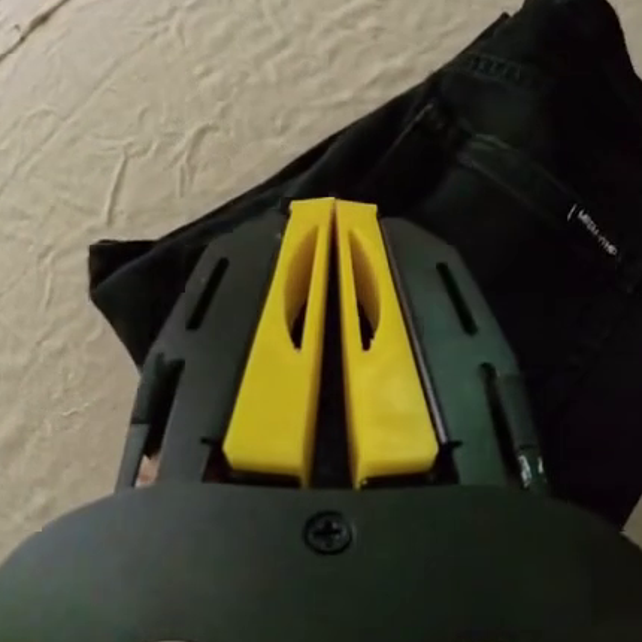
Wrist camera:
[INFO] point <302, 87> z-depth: 33.0 cm
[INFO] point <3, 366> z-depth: 33.7 cm
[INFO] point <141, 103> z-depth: 35.3 cm
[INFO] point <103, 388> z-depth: 32.0 cm
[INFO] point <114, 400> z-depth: 31.7 cm
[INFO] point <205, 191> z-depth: 32.9 cm
